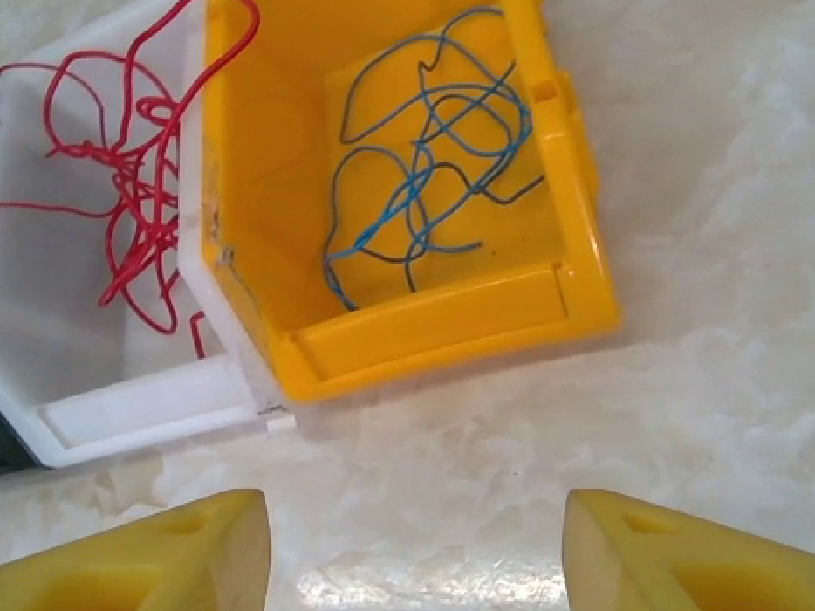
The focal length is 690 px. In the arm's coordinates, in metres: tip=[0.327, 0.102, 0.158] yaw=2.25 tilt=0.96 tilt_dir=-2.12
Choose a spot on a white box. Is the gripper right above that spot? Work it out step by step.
White box: pixel (28, 344)
Spot straight below the gripper: (612, 553)
Offset right in the picture ≈ -0.216 m
Offset up in the picture ≈ 0.081 m
Picture right, in the arm's axes = (cos(yaw), sin(yaw)) = (cos(2.25), sin(2.25)) = (-0.628, 0.778)
Picture up, in the arm's axes = (-sin(yaw), cos(yaw)) = (-0.778, -0.628)
Move = offset right × picture right + offset up × picture up = -0.216 × (-0.628, 0.778) + 0.081 × (-0.778, -0.628) = (0.073, -0.219) m
New position = tip + move = (0.327, 0.102) + (0.073, -0.219) = (0.400, -0.117) m
Length of the move = √(0.073² + (-0.219)²) = 0.231 m
Lined up (within 0.02 m)? 0.231 ≥ 0.02, so no
